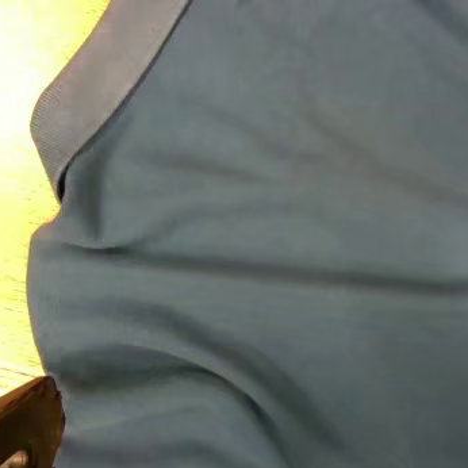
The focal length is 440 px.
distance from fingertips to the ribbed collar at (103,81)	21 cm
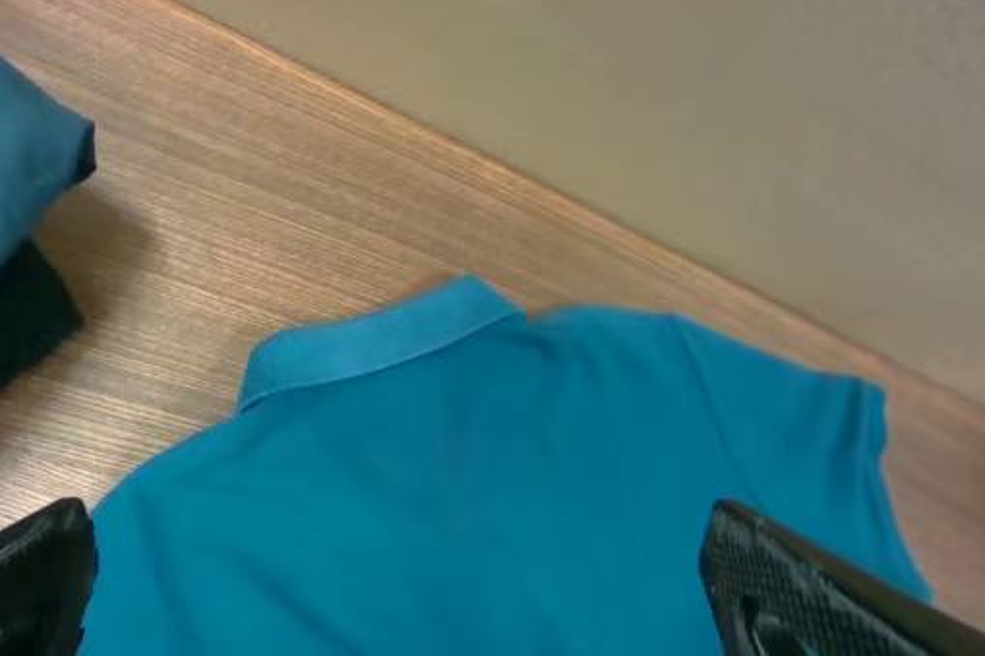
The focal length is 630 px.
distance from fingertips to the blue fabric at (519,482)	28 cm
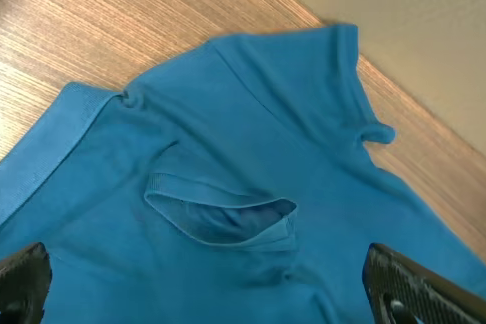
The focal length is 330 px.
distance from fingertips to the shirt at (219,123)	24 cm
